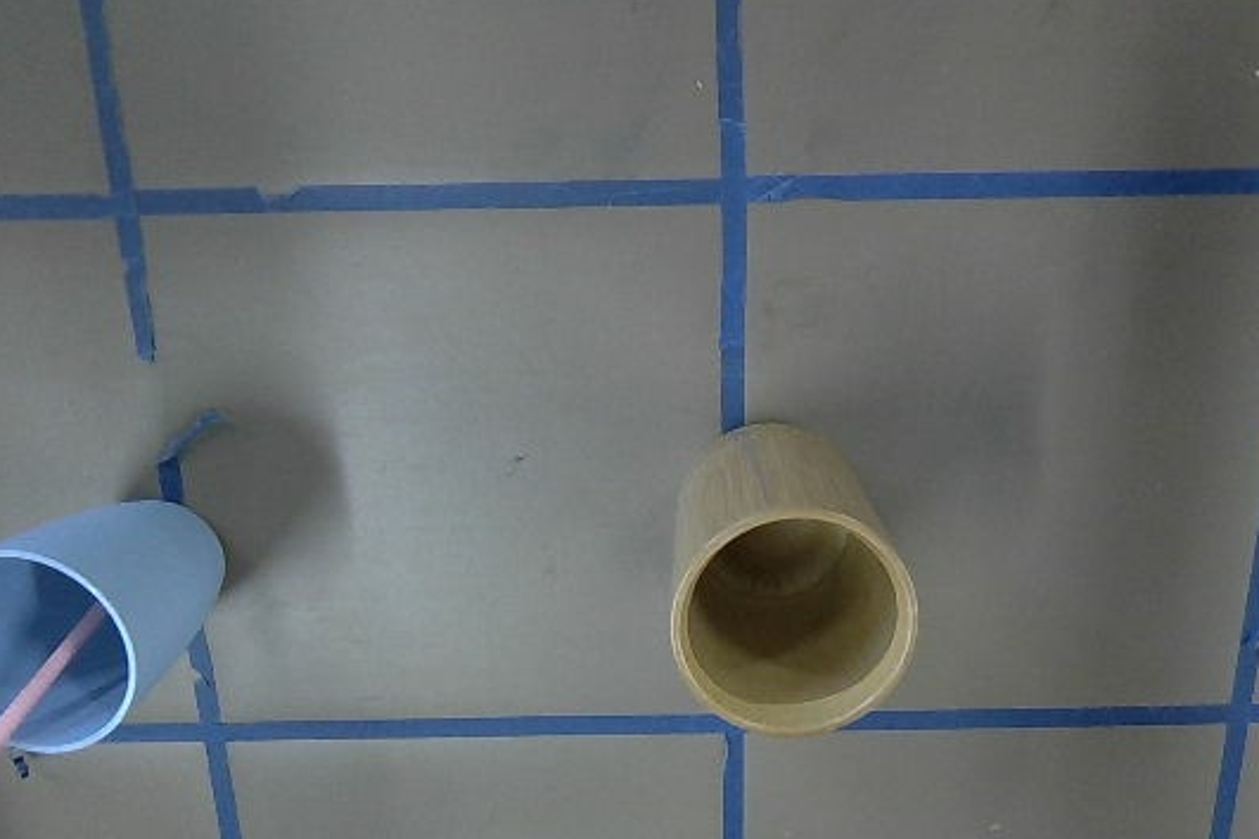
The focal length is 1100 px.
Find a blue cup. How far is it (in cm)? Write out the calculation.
Position in the image: (148, 560)
Edge pixels: (86, 513), (86, 745)
Size in pixels = 745 - 513 = 232 px
True size ≈ 9.1 cm
Distance from the camera = focal length * true size / size in pixels = 1100 * 9.1 / 232 = 43.1 cm
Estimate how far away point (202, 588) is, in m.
0.463
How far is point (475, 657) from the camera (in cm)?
50.5
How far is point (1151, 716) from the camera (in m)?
0.518
